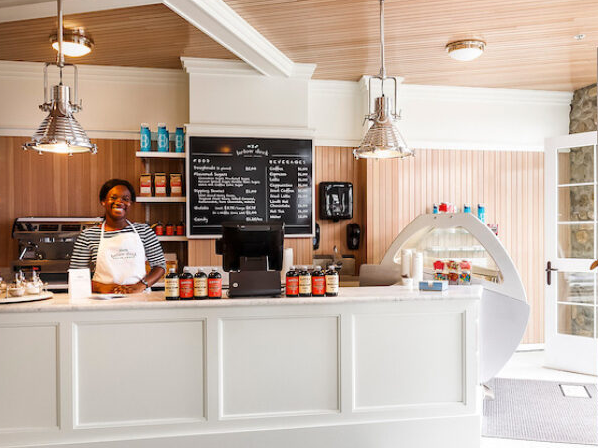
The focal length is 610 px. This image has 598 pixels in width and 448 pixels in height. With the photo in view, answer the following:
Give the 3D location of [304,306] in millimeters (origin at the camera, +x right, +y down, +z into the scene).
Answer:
(38, 464, 3373)

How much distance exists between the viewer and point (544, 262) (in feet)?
20.3

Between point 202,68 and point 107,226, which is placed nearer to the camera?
point 107,226

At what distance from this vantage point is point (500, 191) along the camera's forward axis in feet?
20.5

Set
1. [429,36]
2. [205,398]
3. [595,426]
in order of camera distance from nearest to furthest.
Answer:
[205,398], [595,426], [429,36]

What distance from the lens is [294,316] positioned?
11.0 ft

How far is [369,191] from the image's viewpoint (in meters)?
6.02

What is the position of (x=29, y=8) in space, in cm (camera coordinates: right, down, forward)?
(-169, -135, 393)

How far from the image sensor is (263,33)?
4.70 meters

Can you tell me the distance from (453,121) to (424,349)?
11.2 feet

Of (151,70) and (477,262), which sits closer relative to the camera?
(477,262)

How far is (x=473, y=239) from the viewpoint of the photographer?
15.2 ft

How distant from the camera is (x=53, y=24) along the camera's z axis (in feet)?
15.1

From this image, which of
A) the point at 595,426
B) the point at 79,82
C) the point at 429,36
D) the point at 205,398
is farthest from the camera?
the point at 79,82

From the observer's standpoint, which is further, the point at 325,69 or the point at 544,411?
the point at 325,69

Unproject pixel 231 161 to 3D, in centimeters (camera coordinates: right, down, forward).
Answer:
(-61, -57, 559)

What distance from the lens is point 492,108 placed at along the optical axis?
6.29 m

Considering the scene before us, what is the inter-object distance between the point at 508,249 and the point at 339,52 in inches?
107

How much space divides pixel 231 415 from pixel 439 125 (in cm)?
403

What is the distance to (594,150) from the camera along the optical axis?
5.44 meters

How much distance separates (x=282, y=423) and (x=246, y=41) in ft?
9.16

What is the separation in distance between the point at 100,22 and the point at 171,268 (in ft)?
6.62

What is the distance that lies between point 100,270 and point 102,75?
277cm
